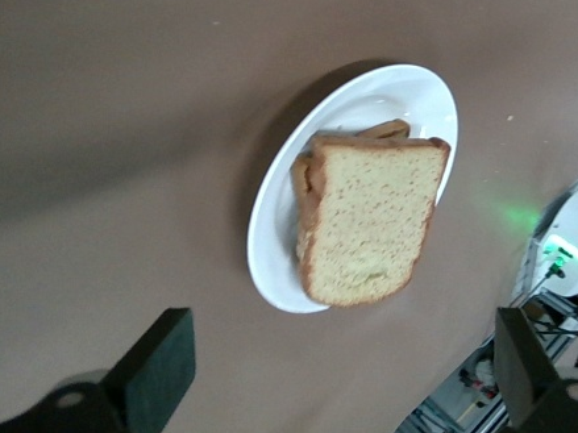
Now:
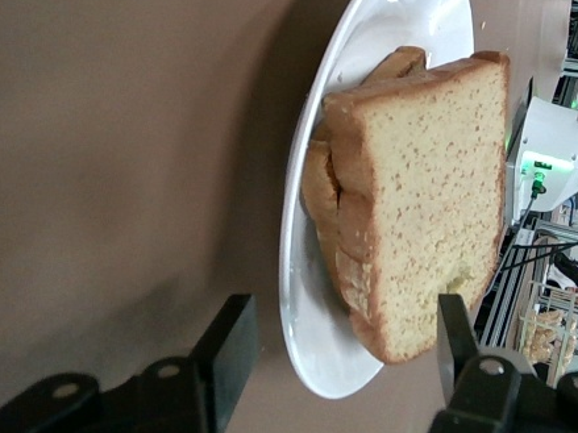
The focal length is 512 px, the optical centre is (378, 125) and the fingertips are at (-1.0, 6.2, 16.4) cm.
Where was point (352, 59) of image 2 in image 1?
[352, 119]
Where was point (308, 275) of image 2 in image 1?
[281, 229]
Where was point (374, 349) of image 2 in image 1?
[303, 285]
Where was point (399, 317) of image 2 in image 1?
[324, 274]
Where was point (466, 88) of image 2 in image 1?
[407, 156]
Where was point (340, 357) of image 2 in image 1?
[287, 285]
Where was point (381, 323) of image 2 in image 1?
[310, 271]
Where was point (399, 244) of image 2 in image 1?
[333, 230]
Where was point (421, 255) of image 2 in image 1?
[348, 244]
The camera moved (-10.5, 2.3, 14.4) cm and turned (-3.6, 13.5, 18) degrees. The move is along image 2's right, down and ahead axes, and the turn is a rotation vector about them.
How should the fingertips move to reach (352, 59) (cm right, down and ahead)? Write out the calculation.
Match in image 1: (352, 119)
Lens distortion: small
Without the rotation = (352, 119) rotated by (3.6, -13.5, -18) degrees = (223, 114)
Disparity in x = 223 − 352 = -129 px
Pixels from centre = 223 − 378 = -155 px
Depth = (focal length × move right − pixels from centre × move ahead) / disparity = (512 × (-10.5) − (-155) × 14.4) / (-129) = (-5376 − (-2232)) / (-129) = -3144 / (-129) = 24.4 cm
Right of the camera = (x − centre x) × depth / focal length = (352 − 378) × 24.4 / 512 = -1.2 cm
Down from the camera = (y − centre y) × depth / focal length = (59 − 125) × 24.4 / 512 = -3.1 cm
Offset = (right, down, depth) − fingertips = (-1.2, -3.1, 24.4) − (-1.0, 6.2, 16.4) = (-0.2, -9.3, 8.0) cm
Between the fingers? no
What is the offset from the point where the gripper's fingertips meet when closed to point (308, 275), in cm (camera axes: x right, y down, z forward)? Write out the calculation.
Match in image 1: (281, 229)
Lens distortion: small
Without the rotation = (281, 229) rotated by (3.6, -13.5, -18) degrees = (187, 248)
Disparity in x = 187 − 308 = -121 px
Pixels from centre = 187 − 378 = -191 px
Depth = (focal length × move right − pixels from centre × move ahead) / disparity = (512 × (-10.5) − (-191) × 14.4) / (-121) = (-5376 − (-2750.4)) / (-121) = -2625.6 / (-121) = 21.7 cm
Right of the camera = (x − centre x) × depth / focal length = (308 − 378) × 21.7 / 512 = -3.0 cm
Down from the camera = (y − centre y) × depth / focal length = (275 − 125) × 21.7 / 512 = 6.4 cm
Offset = (right, down, depth) − fingertips = (-3.0, 6.4, 21.7) − (-1.0, 6.2, 16.4) = (-2.0, 0.2, 5.3) cm
Between the fingers? no
